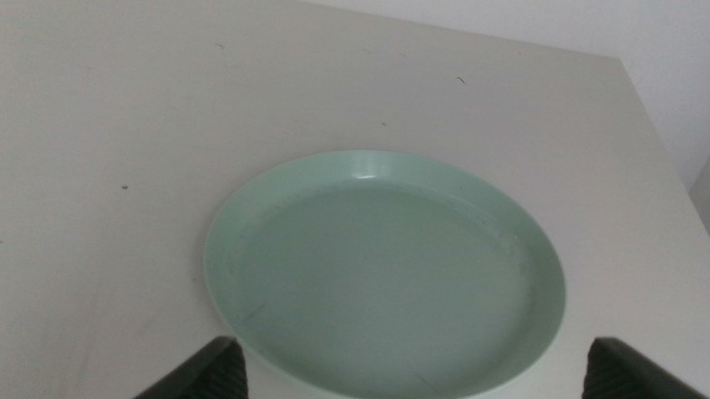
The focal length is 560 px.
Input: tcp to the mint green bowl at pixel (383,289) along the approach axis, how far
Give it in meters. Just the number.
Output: 0.173
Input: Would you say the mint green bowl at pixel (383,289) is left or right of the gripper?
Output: left
